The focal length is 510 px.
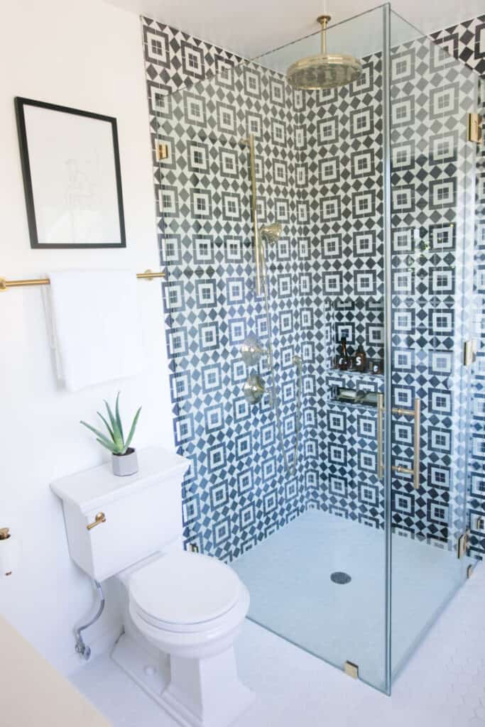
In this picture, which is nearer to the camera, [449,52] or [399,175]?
[399,175]

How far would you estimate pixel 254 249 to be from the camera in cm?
219

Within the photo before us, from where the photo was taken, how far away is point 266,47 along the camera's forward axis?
8.28 feet

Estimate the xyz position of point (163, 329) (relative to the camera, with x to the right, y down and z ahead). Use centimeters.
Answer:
(-36, -15, 235)

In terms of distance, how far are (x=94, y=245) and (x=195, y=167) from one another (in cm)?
58

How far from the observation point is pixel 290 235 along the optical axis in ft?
6.84

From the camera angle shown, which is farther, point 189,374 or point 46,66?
point 189,374

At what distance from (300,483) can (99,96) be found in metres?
1.80

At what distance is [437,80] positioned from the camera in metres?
1.93

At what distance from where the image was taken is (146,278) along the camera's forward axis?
7.32 ft

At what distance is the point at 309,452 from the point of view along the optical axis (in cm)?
221

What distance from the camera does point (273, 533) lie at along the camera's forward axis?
8.11 feet

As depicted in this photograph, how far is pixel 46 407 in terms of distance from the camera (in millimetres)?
1942

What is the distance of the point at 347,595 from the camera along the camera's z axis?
215cm

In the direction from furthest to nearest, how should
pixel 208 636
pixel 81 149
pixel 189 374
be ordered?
1. pixel 189 374
2. pixel 81 149
3. pixel 208 636

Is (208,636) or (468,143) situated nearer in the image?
(208,636)

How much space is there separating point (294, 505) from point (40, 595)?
1.09 metres

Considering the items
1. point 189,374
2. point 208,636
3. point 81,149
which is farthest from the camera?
point 189,374

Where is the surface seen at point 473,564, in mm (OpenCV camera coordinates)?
(1175, 1021, 2619)

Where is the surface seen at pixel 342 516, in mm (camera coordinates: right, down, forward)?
(419, 641, 2154)

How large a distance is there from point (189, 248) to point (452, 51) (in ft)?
5.13

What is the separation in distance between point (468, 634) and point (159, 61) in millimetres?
2769

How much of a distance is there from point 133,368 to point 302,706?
55.0 inches
